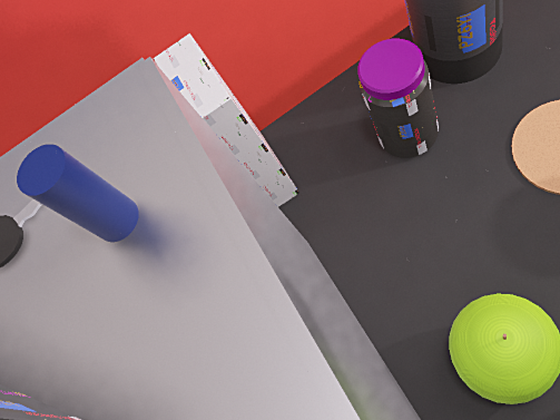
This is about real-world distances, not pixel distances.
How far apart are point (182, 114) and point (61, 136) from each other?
73mm

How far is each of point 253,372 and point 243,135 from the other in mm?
292

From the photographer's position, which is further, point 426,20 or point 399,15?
point 399,15

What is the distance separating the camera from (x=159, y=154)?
290mm

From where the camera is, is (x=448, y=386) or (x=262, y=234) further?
(x=448, y=386)

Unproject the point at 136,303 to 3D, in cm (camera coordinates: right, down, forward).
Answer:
(-6.4, 4.2, 26.2)

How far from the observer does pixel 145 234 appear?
0.28m

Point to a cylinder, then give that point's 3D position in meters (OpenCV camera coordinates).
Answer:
(77,193), at (-0.083, -0.007, 0.241)

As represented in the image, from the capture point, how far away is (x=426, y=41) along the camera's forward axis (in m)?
0.56

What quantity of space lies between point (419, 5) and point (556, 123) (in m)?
0.17

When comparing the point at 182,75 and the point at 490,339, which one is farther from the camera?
the point at 182,75

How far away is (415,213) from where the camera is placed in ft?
1.84

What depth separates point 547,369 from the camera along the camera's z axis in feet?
1.38

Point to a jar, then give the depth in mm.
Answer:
[399,97], 489 mm

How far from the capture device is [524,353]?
418 mm

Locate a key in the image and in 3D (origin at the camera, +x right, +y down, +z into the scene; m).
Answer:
(2, 237), at (-0.141, 0.014, 0.299)

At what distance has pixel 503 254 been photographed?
52.1 centimetres

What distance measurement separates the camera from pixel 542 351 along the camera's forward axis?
0.42 metres

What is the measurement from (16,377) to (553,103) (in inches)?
20.01

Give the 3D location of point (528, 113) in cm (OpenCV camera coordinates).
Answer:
(24.0, -9.4, 56.3)
